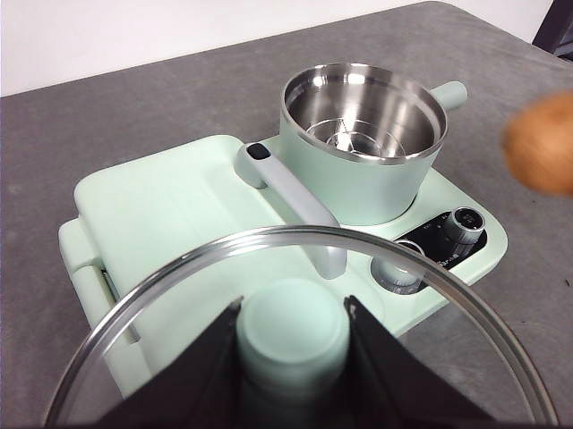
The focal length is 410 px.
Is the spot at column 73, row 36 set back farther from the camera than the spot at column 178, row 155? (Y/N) Y.
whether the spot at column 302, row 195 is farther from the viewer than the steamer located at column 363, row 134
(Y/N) N.
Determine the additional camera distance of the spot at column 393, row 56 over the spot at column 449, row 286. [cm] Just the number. 59
